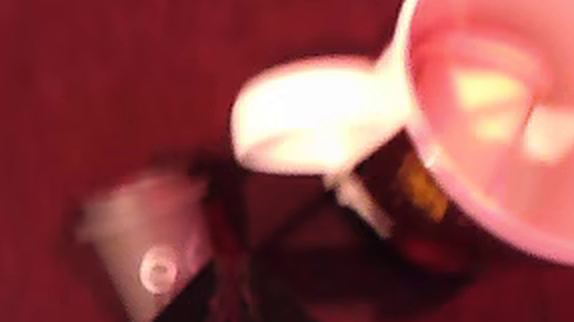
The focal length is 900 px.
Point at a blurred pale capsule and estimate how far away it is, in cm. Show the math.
Pixel: (147, 241)
Opposite edges: (106, 269), (202, 210)
Span in the image = √((202 − 106)² + (269 − 210)²) = 113 px
Actual span ≈ 2.9 cm
Depth = focal length × actual span / span in the image = 900 × 2.9 / 113 = 23.1 cm
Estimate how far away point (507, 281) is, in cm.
26.4
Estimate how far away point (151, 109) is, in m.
0.26
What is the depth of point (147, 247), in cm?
22.2
